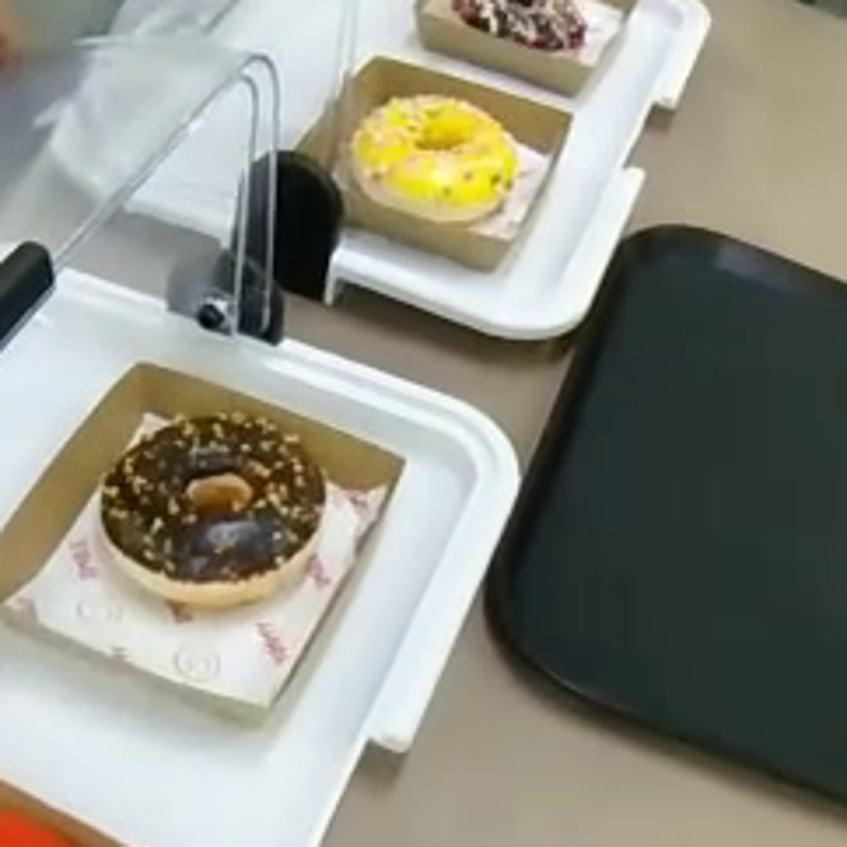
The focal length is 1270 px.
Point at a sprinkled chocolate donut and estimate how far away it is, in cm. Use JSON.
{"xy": [215, 505], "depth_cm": 52.1}
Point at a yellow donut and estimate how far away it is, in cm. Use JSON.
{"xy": [432, 155], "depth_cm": 68.3}
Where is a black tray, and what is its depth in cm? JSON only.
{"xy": [775, 547], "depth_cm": 56.5}
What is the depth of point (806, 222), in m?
0.733
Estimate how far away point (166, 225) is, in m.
0.666
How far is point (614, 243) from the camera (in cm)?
66.6
